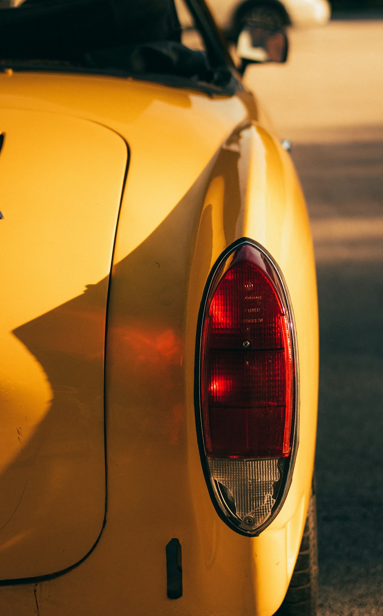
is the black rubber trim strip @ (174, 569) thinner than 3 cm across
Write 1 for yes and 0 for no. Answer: 1
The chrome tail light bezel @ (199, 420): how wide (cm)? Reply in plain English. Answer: About 11 cm.
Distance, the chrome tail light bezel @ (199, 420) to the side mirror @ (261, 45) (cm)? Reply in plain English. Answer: It's about 129 cm.
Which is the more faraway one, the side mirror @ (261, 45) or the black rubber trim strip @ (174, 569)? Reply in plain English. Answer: It would be the side mirror.
